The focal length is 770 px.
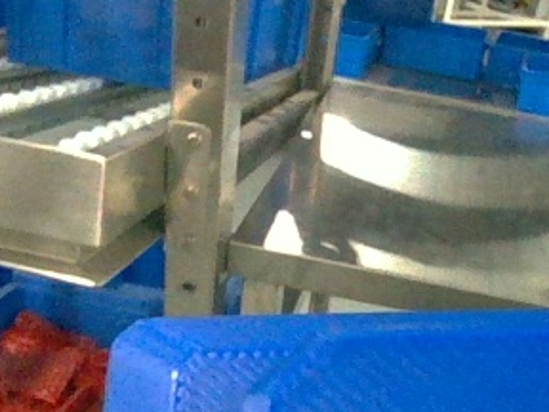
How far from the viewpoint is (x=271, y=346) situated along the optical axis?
0.084 m

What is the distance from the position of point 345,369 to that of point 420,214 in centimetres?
81.0

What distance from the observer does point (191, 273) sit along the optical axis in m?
0.739

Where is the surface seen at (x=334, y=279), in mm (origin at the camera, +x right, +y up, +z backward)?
(58, -72, -744)

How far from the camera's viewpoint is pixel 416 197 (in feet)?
3.009

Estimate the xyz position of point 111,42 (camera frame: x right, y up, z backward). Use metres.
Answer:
(-0.216, 0.213, -1.063)

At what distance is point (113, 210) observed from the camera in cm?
59.5

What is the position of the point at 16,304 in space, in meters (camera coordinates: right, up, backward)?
(-0.419, -0.161, -1.250)

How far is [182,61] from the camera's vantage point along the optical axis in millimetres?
657

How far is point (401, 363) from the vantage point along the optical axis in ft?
0.261

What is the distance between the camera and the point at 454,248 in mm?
802

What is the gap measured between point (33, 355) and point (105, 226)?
2.203 ft

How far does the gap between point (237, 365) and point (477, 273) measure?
70.0 centimetres

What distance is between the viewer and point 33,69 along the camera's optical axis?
1.171 meters

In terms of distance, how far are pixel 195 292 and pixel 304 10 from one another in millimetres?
764

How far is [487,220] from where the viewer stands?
87.8cm
